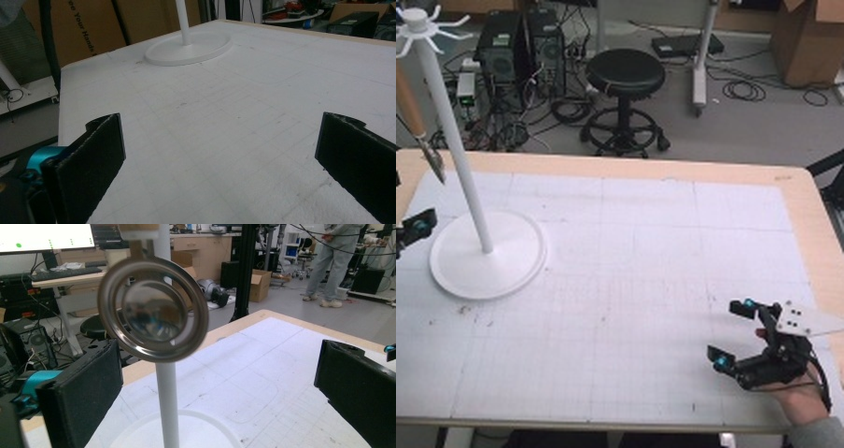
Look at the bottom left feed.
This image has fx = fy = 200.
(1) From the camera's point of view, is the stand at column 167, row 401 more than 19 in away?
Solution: no
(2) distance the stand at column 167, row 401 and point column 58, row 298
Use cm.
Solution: 174.2
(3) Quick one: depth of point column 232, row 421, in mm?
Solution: 351
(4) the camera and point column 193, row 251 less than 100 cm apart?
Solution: no
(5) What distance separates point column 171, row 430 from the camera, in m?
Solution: 0.223
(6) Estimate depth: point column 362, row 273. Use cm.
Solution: 283.8
